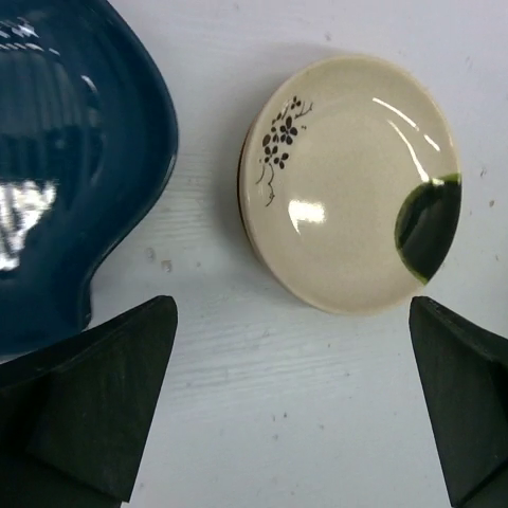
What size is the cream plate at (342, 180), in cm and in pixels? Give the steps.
Real size ~ 14.9 cm
Opposite edges: (349, 55), (349, 313)
Size in the image = 313 - 55 = 258 px
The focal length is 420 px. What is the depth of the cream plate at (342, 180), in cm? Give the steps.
Depth = focal length * real size / size in the image = 420 * 14.9 / 258 = 24.3 cm
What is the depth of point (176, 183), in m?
0.239
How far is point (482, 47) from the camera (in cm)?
32.6
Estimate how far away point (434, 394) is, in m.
0.122
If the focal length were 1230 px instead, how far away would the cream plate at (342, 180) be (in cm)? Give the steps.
Depth = focal length * real size / size in the image = 1230 * 14.9 / 258 = 71.0 cm
